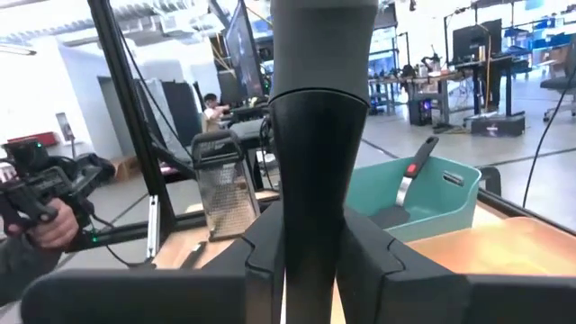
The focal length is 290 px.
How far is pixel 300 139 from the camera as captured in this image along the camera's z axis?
0.238ft

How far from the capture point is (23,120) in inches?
167.01

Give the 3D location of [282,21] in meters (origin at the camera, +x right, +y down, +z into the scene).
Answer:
(-0.001, -0.034, 0.069)

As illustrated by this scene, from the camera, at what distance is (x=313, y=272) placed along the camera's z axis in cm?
8.8

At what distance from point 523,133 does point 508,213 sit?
3.922m

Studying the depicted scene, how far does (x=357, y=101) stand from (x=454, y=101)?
533.8 cm

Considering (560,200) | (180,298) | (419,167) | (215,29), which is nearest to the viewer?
(180,298)

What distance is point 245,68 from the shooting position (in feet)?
4.441

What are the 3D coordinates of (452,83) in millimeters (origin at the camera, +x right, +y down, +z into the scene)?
(2614, -1266, 4542)

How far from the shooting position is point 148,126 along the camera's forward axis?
0.707m

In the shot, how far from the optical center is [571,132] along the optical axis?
3.274 meters

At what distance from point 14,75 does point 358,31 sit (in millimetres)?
5780

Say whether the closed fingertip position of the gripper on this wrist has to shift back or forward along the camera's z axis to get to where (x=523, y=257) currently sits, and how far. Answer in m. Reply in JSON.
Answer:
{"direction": "forward", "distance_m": 0.310}

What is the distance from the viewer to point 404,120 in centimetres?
526.6

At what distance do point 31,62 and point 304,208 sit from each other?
5.696m

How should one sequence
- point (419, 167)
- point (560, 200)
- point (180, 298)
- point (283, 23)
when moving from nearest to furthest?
point (180, 298) → point (283, 23) → point (419, 167) → point (560, 200)

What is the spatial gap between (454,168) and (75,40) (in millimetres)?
5572

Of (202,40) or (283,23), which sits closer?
(283,23)

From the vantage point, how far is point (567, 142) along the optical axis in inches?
118.69

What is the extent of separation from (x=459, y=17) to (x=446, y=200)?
550.5cm

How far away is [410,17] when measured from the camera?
17.100 feet

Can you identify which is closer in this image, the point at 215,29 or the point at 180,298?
the point at 180,298

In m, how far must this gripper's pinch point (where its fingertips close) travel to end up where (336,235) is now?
0.023

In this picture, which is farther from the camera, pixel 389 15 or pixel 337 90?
pixel 389 15

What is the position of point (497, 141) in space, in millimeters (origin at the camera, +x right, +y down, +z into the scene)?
(2520, -265, 3442)

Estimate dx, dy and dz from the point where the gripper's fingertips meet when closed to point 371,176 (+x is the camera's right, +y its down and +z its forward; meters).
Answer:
(0.169, 0.008, 0.500)

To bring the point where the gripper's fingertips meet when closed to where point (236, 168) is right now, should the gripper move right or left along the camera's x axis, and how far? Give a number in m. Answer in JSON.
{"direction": "left", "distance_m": 0.121}
